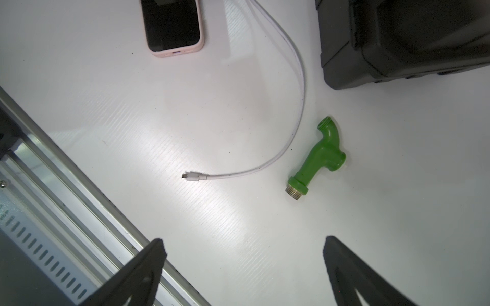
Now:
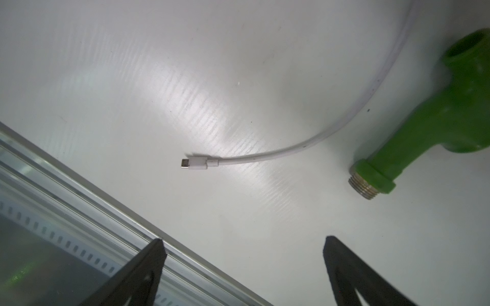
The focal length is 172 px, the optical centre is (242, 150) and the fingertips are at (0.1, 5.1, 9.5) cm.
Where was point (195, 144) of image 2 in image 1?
[192, 165]
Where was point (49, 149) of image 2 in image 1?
[83, 163]
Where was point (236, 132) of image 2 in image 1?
[219, 158]
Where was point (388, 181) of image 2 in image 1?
[304, 187]
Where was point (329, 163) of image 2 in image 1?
[275, 180]
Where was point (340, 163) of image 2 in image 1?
[280, 180]
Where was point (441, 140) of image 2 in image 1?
[324, 164]
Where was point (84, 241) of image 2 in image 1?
[73, 260]
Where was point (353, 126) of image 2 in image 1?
[284, 158]
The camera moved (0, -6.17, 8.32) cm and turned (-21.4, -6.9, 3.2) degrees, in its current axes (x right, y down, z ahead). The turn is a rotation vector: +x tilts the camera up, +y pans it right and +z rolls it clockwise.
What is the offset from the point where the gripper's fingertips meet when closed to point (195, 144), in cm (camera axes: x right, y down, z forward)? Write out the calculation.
Match in image 1: (192, 165)
Lens distortion: small
Corrected for the turn = (192, 165) rotated by (21.4, 6.9, -3.2) degrees = (212, 102)
Parallax in y = 102 - 144 = -42 px
Pixels from centre = 102 - 150 = -48 px
Depth = (focal length · move down - pixels from centre · move ahead) / parallax = (172 · (-6.17) - (-48) · 8.32) / (-42) = (-1061.24 - (-399.36)) / (-42) = -661.88 / (-42) = 15.8 cm
Right of the camera = (x - centre x) · depth / focal length = (195 - 242) · 15.8 / 172 = -4.3 cm
Down from the camera = (y - centre y) · depth / focal length = (144 - 150) · 15.8 / 172 = -0.6 cm
Offset = (right, down, depth) - fingertips = (-4.3, -0.6, 15.8) - (0.1, 5.1, 9.5) = (-4.4, -5.7, 6.3) cm
Would closing now pinch that exact spot? no
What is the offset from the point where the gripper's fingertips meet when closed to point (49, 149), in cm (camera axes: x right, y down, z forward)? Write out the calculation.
Match in image 1: (83, 163)
Lens distortion: small
Corrected for the turn = (83, 163) rotated by (21.4, 6.9, -3.2) degrees = (113, 107)
Parallax in x = 113 - 49 = 64 px
Pixels from centre = 113 - 242 = -129 px
Depth = (focal length · move right - pixels from centre · move ahead) / parallax = (172 · 0 - (-129) · 8.32) / 64 = (0 - (-1073.28)) / 64 = 1073.28 / 64 = 16.8 cm
Right of the camera ≈ -19.0 cm
Down from the camera ≈ 0.0 cm
Offset = (right, down, depth) - fingertips = (-19.0, 0.0, 16.8) - (0.1, 5.1, 9.5) = (-19.1, -5.1, 7.3) cm
Would closing now pinch that exact spot? no
